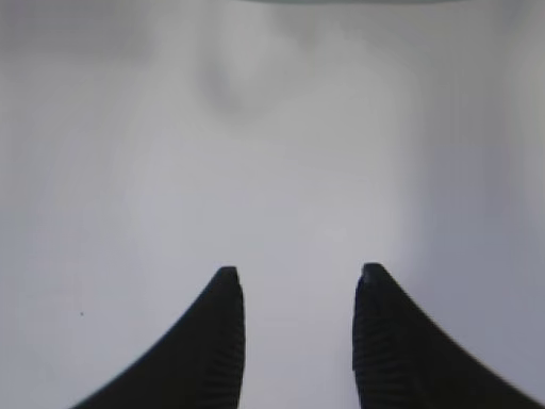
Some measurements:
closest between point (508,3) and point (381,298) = Point (381,298).
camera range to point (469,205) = 25.2 cm.
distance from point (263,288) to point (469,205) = 11.5 cm.
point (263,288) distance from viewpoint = 28.4 cm.
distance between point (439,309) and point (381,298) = 18.6 cm.
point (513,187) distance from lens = 24.6 cm.
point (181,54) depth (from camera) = 25.6 cm.
